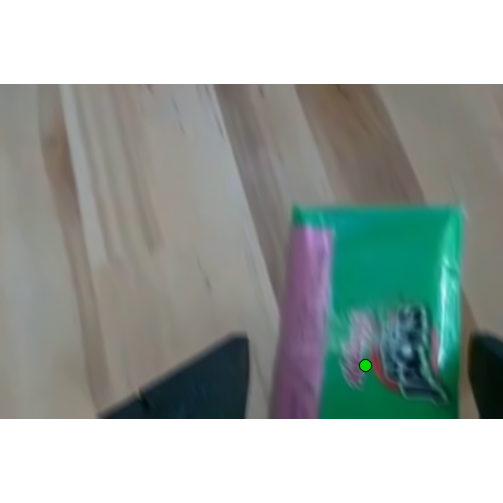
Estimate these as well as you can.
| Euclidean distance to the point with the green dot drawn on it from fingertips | 0.009m |
